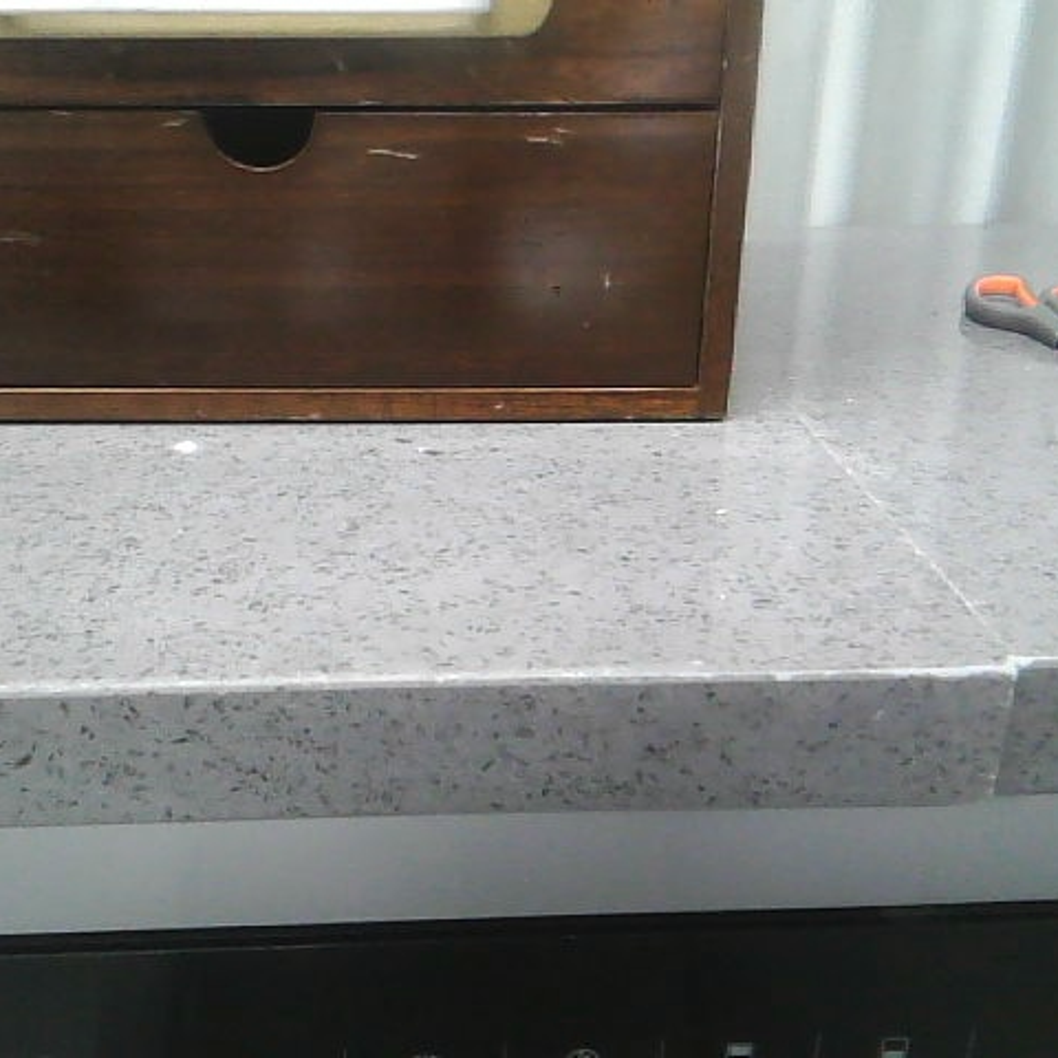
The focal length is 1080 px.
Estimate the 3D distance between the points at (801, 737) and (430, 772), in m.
0.091
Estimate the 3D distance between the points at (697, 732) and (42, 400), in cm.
28.9
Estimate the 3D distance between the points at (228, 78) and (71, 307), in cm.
10.3
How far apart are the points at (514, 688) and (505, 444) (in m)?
0.180
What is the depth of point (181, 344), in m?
0.408
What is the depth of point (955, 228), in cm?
87.8
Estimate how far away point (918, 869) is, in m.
0.307
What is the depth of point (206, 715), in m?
0.258
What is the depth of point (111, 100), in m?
0.377
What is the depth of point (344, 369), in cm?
41.3
